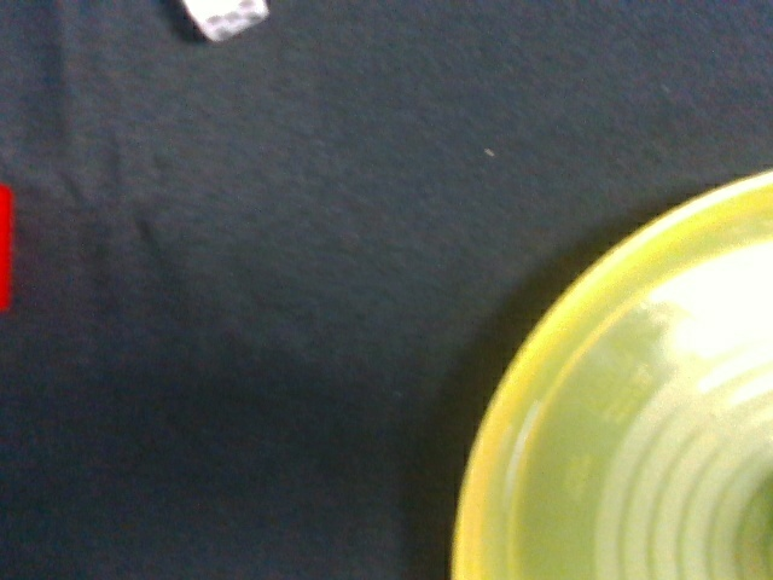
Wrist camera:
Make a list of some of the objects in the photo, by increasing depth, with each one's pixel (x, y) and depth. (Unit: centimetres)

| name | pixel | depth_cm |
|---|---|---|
| yellow green plate | [629, 436] | 18.1 |
| red object | [6, 197] | 18.3 |

